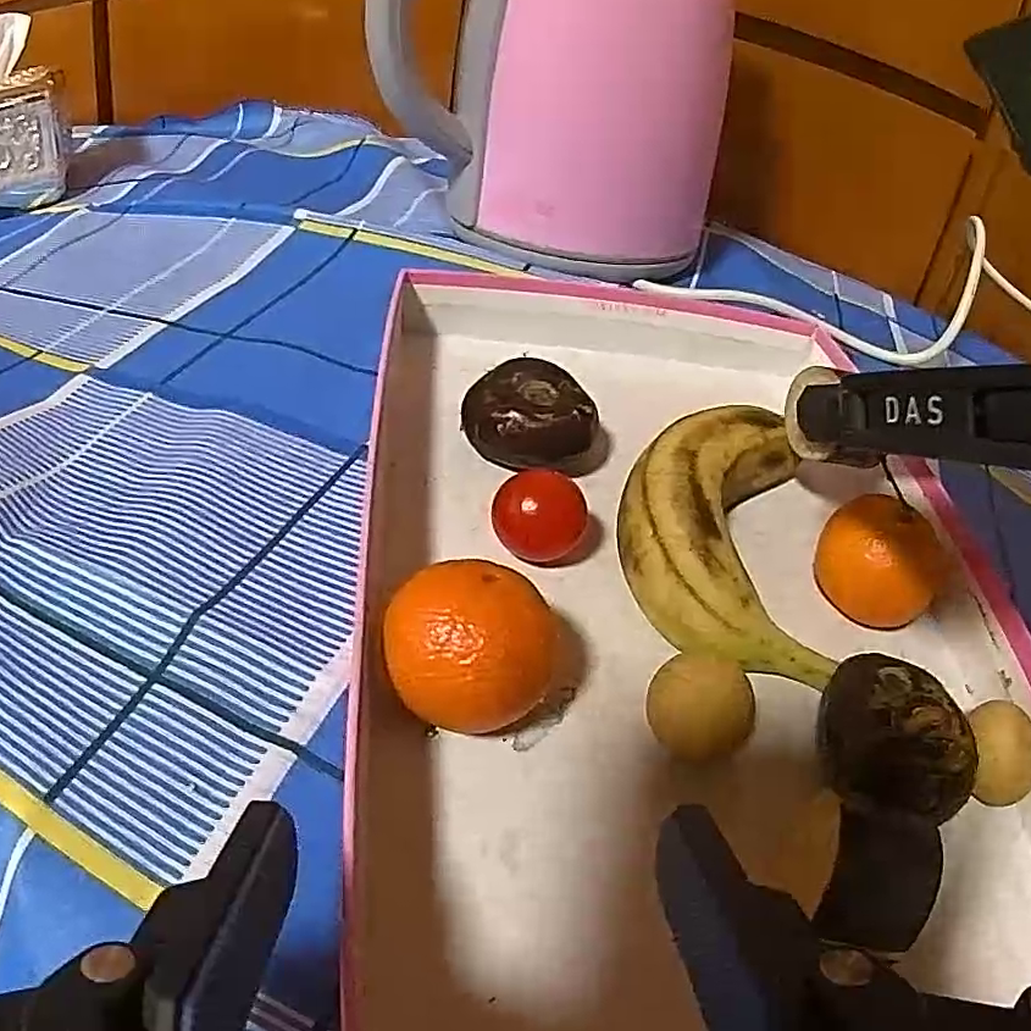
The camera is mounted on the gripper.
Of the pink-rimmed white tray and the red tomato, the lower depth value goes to the pink-rimmed white tray.
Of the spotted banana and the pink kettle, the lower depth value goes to the spotted banana.
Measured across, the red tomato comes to 2.8 centimeters.
